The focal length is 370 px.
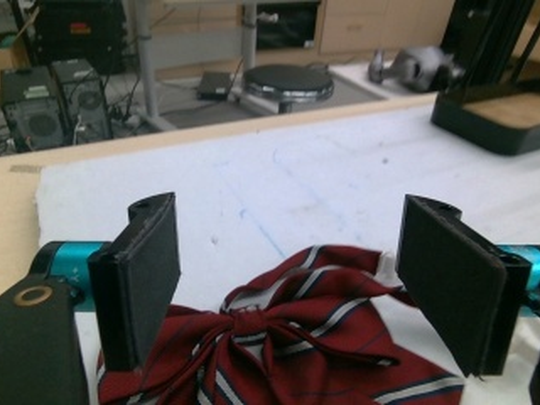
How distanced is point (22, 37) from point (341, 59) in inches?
88.73

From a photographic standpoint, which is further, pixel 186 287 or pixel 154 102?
pixel 154 102

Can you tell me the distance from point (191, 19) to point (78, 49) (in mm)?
753

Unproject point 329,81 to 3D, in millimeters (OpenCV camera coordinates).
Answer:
(202, -409, 1251)

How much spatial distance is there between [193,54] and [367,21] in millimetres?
1752

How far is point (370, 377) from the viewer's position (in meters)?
0.158

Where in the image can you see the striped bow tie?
(301,331)

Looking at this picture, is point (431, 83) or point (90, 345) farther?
point (431, 83)

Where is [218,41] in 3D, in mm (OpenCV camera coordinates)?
(-260, -811, 1828)

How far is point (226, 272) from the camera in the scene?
209 mm

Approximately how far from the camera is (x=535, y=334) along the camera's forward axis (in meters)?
0.184

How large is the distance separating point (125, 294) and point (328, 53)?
123.61 inches

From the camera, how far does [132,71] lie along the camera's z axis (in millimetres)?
2518

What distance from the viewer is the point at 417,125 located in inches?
15.96

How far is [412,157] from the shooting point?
13.49 inches

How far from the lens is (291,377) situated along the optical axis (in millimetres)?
153

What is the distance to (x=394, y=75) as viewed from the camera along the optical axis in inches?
98.96

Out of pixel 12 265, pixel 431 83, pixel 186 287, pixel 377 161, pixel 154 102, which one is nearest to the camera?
pixel 186 287
